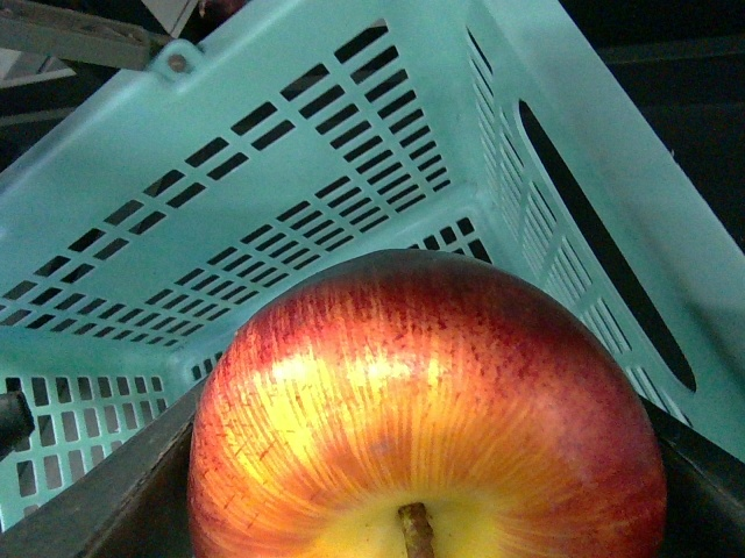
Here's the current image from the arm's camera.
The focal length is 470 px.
Measured from the fingertips, the stubby brown stem is 3.7 cm away.
In camera coordinates, the round red apple has a depth of 6.0 cm.
